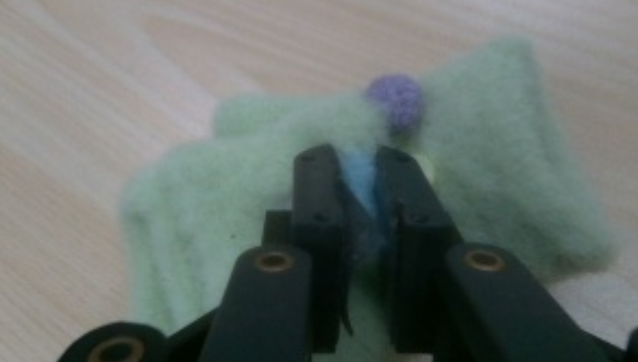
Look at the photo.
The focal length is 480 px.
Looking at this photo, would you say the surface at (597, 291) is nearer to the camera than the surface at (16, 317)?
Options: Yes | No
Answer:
Yes
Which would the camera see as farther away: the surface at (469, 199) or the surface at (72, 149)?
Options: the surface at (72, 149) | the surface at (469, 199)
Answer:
the surface at (72, 149)
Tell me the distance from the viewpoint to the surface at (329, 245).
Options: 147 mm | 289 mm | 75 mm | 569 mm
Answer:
75 mm
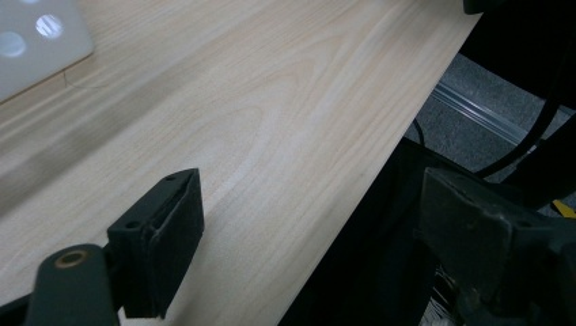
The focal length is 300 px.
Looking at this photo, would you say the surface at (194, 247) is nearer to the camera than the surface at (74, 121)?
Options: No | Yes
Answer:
Yes
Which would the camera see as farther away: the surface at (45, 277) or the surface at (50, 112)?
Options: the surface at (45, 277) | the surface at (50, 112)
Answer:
the surface at (50, 112)
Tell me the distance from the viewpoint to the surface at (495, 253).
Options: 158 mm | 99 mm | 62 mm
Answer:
62 mm
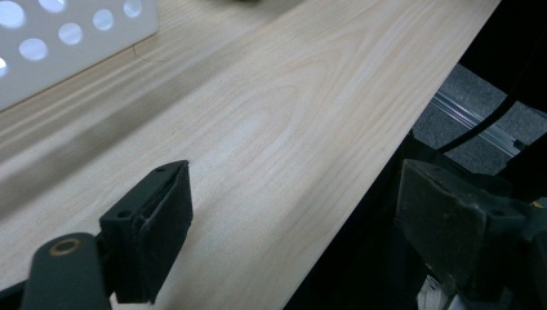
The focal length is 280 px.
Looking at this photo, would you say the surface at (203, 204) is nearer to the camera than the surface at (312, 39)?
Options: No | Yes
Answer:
Yes
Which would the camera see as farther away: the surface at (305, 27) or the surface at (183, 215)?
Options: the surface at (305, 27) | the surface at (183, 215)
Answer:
the surface at (305, 27)
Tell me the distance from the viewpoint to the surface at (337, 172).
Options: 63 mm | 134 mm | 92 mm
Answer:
134 mm
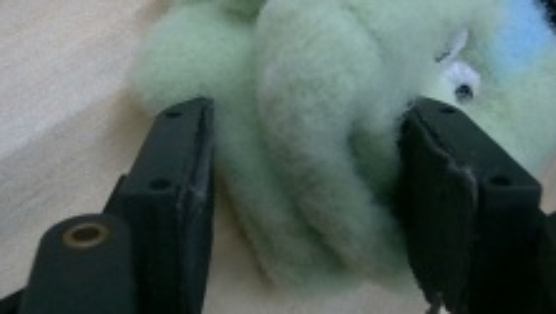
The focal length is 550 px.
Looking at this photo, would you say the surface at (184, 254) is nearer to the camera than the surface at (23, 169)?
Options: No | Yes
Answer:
Yes
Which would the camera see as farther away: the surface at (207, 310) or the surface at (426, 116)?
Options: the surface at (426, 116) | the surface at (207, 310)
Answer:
the surface at (207, 310)
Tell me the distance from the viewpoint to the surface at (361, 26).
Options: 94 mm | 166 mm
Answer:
94 mm
